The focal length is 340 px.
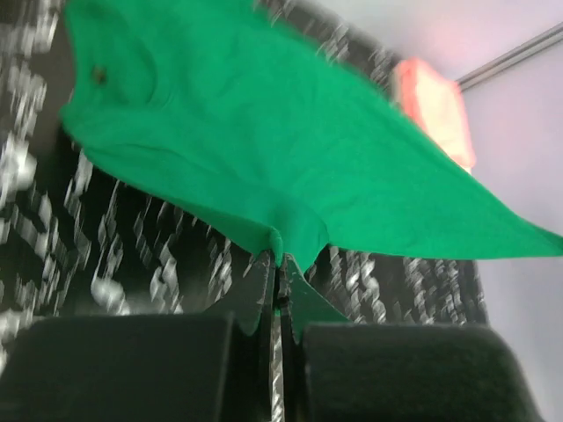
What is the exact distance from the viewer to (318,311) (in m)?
0.082

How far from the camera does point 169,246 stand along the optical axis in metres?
0.366

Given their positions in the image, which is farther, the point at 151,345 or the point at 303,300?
the point at 303,300

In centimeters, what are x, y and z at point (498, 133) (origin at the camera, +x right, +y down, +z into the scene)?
(53.5, -20.2, 84.3)

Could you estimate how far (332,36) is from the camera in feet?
2.154

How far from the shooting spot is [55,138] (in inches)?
12.75

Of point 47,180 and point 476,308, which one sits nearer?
point 47,180

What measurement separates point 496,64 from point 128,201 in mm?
925

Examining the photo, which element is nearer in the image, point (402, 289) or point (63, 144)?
point (63, 144)

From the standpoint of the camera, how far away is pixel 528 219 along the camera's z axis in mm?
771

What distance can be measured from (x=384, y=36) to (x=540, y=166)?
457mm

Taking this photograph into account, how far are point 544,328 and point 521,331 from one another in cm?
4.4

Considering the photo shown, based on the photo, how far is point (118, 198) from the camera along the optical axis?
34.5 cm

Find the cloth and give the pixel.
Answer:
(265, 149)

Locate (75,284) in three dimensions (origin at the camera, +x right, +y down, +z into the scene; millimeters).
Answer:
(-186, 63, 305)

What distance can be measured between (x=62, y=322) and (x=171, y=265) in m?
0.345

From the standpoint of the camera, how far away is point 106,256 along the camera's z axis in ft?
1.069

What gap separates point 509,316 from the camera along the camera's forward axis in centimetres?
77.6
